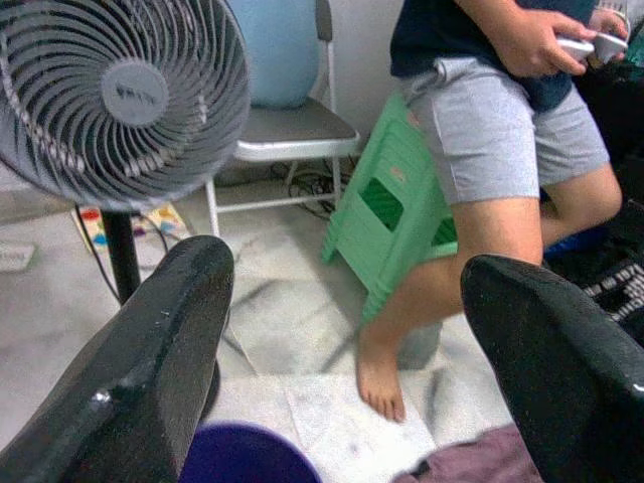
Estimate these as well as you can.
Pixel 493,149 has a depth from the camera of 25.7 inches.
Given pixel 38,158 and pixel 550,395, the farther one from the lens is pixel 38,158.
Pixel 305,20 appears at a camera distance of 42.1 inches.
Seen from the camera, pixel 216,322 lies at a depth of 3.6 inches.
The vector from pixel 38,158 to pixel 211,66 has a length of 7.4 inches.
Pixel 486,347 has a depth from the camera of 3.7 inches.
